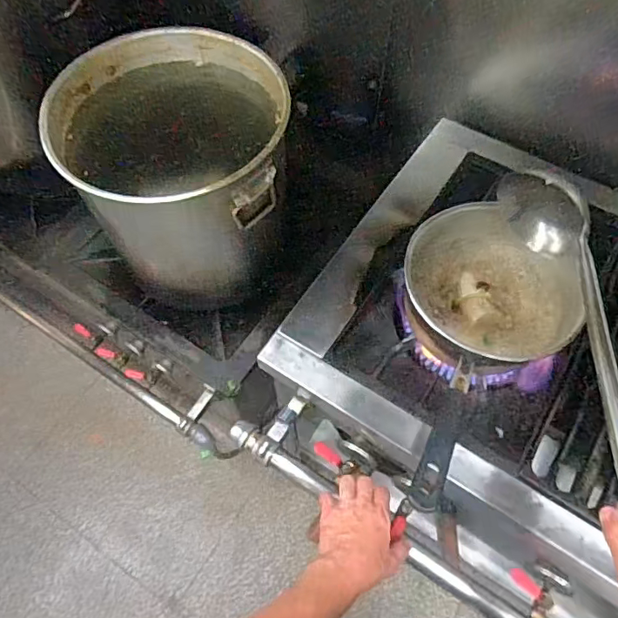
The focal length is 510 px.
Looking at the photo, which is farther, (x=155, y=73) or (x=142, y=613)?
(x=142, y=613)

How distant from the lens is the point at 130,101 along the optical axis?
1005 mm

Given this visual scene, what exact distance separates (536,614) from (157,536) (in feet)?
3.238

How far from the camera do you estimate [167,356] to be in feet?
3.825

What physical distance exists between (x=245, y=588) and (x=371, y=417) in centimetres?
83.9

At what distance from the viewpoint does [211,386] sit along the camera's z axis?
113.4 centimetres

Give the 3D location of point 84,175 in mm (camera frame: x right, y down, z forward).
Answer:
(-424, -253, 957)

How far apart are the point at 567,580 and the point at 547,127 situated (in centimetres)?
84.6

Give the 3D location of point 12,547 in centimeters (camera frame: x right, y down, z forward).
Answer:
(-77.5, 62.5, 132.4)

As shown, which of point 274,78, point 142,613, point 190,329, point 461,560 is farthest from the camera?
point 142,613

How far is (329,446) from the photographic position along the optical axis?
2.422 ft

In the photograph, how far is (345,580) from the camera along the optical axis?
0.533 metres

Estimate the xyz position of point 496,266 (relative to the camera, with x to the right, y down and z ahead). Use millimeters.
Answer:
(274, -62, 740)

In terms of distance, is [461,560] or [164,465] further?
[164,465]

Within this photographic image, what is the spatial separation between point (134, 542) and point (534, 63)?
4.783 feet

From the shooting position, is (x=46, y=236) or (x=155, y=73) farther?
(x=46, y=236)

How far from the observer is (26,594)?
127.9 centimetres

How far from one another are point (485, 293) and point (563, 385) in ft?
0.529

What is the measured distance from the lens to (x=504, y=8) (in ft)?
3.281

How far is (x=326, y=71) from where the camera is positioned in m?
1.167

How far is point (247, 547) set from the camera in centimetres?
131.3

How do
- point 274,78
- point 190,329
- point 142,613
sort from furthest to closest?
1. point 142,613
2. point 190,329
3. point 274,78

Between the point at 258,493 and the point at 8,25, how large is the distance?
1244mm
